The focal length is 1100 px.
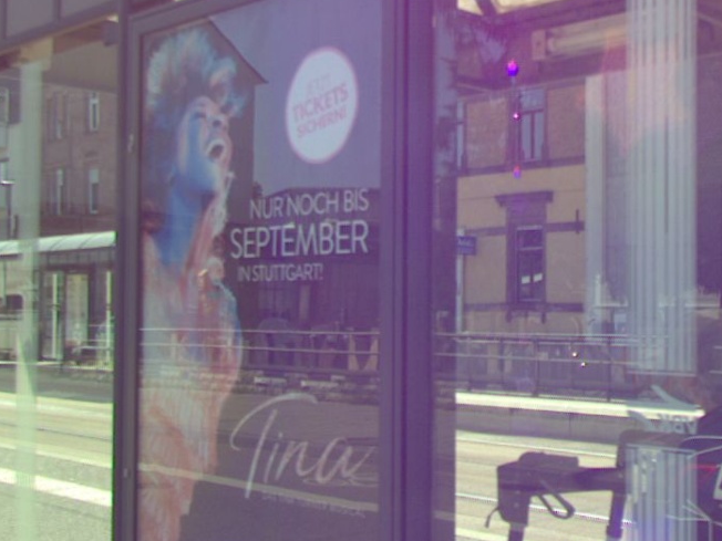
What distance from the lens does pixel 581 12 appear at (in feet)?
7.51

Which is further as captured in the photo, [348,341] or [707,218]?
[348,341]

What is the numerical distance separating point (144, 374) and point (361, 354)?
7.61 meters

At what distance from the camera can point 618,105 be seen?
2.15m

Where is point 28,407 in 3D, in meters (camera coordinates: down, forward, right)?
(2.32, 20.18, -5.68)

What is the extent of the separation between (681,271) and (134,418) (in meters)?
15.9

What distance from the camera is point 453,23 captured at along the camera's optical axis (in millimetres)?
2624

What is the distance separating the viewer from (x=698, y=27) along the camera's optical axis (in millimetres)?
2102

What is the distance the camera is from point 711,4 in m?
2.09

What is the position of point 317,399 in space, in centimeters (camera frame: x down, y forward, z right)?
(196, 1736, -62)

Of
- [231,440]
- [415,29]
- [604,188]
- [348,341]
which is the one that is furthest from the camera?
[348,341]

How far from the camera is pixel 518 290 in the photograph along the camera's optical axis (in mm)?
2391

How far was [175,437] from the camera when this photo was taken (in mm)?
14479

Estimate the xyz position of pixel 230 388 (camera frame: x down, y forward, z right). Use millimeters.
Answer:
(1943, 19179, -2133)

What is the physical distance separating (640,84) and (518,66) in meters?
0.33

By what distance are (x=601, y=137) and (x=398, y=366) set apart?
678 inches

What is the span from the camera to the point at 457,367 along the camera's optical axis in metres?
18.2

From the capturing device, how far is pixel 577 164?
7.59 ft

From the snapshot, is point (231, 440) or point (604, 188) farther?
point (231, 440)

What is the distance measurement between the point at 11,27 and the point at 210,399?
15594 mm

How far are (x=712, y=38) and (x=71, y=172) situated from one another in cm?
5008

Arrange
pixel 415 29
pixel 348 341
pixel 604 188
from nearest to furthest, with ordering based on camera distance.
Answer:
pixel 604 188, pixel 415 29, pixel 348 341

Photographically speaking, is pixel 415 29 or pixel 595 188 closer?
pixel 595 188
